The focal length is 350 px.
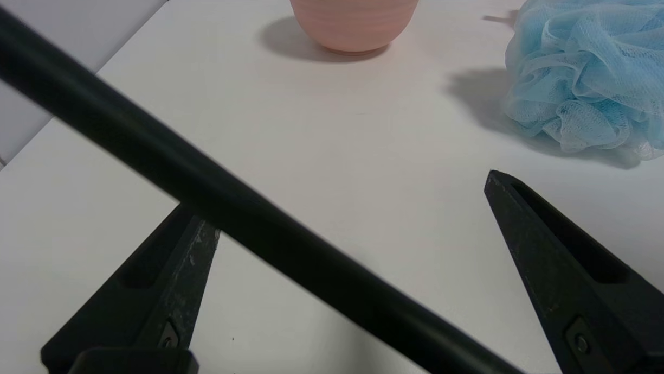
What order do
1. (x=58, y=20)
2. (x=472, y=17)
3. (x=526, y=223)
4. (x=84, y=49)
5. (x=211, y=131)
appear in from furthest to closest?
(x=472, y=17) → (x=84, y=49) → (x=58, y=20) → (x=211, y=131) → (x=526, y=223)

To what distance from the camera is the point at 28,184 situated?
250 millimetres

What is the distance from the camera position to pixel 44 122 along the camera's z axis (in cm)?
30.0

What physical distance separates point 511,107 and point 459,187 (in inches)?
3.56

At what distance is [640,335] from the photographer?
2.53 inches

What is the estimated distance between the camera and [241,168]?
0.262 m

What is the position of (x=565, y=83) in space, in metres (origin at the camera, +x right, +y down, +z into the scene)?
(0.170, -0.075, 0.254)

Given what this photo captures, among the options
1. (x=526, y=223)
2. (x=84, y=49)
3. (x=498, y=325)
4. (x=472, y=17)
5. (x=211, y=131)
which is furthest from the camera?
(x=472, y=17)

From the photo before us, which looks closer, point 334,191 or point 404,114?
point 334,191

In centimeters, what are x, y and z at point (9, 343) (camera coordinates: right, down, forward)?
(-16.0, 7.8, 17.0)

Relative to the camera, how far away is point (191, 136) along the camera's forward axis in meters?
0.288

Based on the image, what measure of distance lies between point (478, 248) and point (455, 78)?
0.216 m

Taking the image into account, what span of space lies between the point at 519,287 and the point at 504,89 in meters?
0.227

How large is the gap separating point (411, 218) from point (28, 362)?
0.216 metres

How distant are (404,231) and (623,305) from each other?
0.493 ft

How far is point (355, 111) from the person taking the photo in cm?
31.7

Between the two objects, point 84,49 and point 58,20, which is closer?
point 58,20

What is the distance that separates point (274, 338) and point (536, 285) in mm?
125

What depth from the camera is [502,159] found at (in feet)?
0.886

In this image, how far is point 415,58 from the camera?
0.396m

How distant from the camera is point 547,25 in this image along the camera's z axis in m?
0.249

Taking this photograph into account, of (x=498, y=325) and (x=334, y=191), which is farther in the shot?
(x=334, y=191)

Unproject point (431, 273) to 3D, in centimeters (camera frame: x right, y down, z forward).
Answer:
(5.7, 4.9, 19.9)
